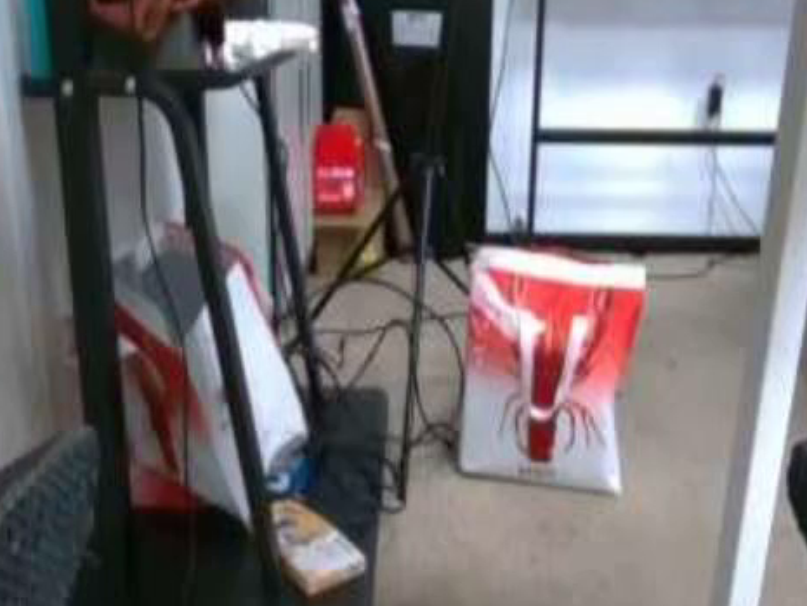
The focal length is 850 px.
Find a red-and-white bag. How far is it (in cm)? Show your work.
Location: (552, 315)
Opposite edges: (468, 357), (623, 378)
Apparent span = √((623 - 468)² + (378 - 357)²) = 156 px
Real span ≈ 26.1 cm
Depth = focal length × real span / apparent span = 850 × 26.1 / 156 = 142.2 cm
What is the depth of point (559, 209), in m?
2.824
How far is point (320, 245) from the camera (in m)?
2.526
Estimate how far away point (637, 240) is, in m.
2.837
